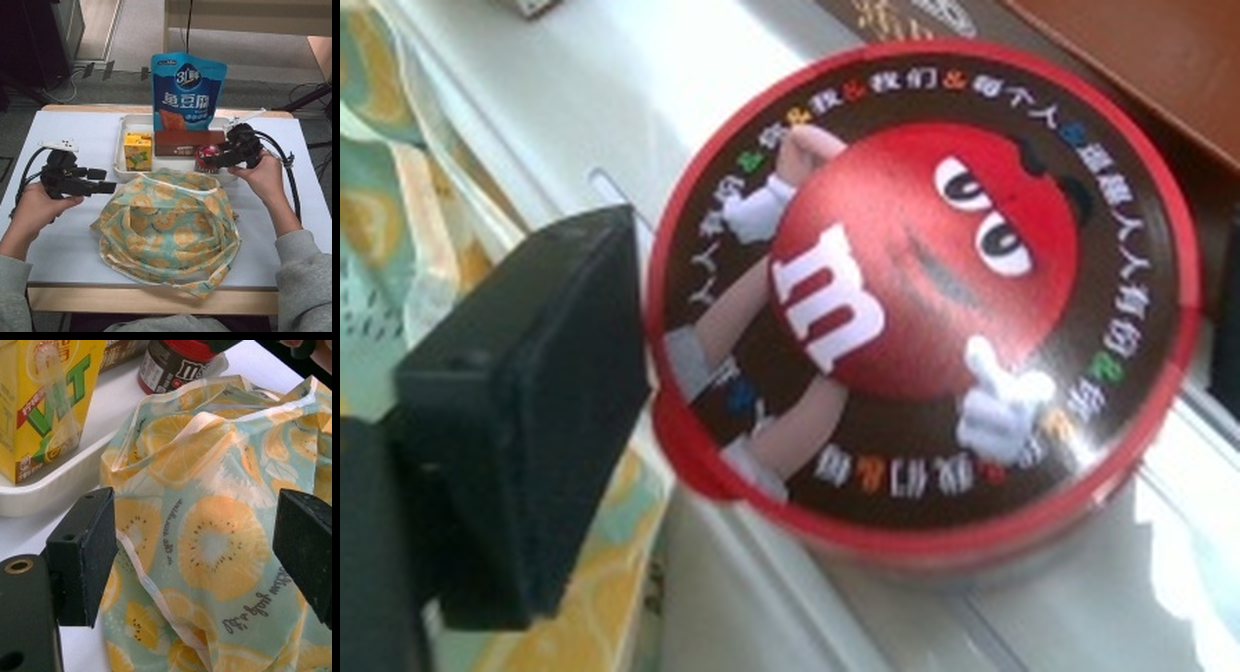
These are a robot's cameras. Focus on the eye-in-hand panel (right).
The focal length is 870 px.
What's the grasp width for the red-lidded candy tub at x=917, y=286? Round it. approx. 6 cm
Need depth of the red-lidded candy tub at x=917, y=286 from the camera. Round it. approx. 9 cm
